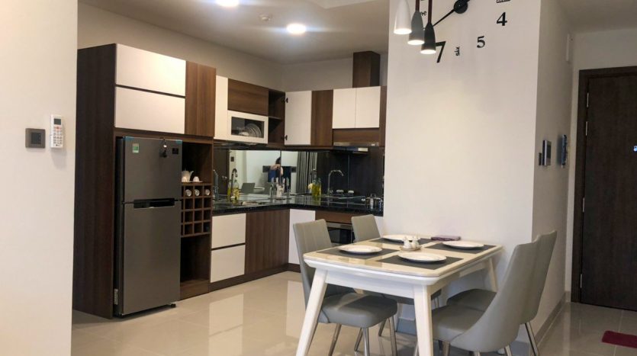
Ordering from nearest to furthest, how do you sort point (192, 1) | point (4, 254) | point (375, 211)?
point (4, 254) → point (192, 1) → point (375, 211)

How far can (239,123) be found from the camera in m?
5.22

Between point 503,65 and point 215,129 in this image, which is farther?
point 215,129

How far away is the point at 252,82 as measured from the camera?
6199mm

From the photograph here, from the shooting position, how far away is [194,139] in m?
4.45

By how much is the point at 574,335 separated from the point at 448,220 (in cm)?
136

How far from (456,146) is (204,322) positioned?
2336mm

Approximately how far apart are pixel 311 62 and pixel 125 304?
3909mm

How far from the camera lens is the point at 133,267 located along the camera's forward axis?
3846 mm

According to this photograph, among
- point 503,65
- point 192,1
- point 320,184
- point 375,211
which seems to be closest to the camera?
point 503,65

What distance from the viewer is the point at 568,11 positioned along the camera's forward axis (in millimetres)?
3916

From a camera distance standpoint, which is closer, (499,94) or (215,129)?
(499,94)

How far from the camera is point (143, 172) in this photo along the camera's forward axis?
388cm

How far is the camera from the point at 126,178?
3.76 m

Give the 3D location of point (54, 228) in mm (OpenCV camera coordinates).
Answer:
(-1348, 257, 2490)

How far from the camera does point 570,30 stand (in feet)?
14.1

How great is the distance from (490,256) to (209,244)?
262 cm

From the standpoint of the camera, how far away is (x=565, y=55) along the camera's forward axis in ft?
13.5

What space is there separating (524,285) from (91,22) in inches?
159

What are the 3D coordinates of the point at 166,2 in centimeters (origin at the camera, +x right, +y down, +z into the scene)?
(-130, -150, 416)

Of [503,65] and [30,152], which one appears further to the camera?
[503,65]

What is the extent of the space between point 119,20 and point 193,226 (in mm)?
2044

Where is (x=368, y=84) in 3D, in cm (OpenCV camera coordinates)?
(58, -108, 568)
